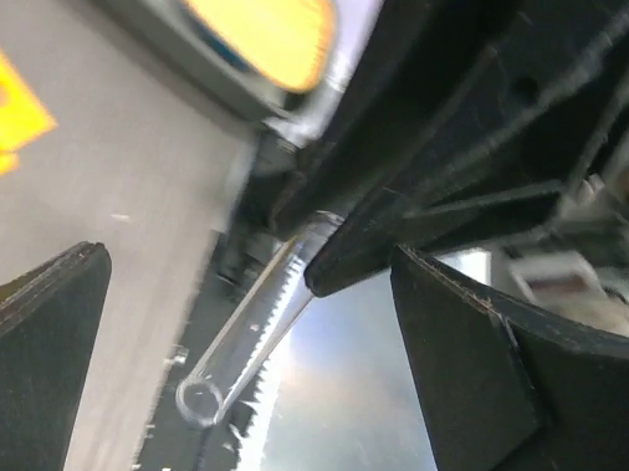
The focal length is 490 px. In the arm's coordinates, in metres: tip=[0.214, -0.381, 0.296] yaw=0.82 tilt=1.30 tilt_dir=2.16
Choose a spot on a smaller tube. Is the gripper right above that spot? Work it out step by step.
Smaller tube: at (279, 296)
Spot straight below the gripper: (6, 317)
Offset right in the image ≈ 0.017 m
Offset up in the image ≈ -0.012 m (measured in the arm's xy plane; from this camera angle, the point appears above the landing spot)
Image right, in the arm's axes = (cos(yaw), sin(yaw)) = (cos(0.82), sin(0.82)) = (0.682, 0.731)
Image up, in the arm's axes = (-sin(yaw), cos(yaw)) = (-0.731, 0.682)
Move = offset right × image right + offset up × image up = 0.017 × (0.682, 0.731) + (-0.012) × (-0.731, 0.682) = (0.020, 0.004) m
Goal = tip + move = (0.214, -0.381) + (0.020, 0.004) = (0.234, -0.377) m
Distance to move = √(0.020² + 0.004²) = 0.02040 m
Lined up (within 0.02 m)? 0.02040 ≥ 0.02, so no
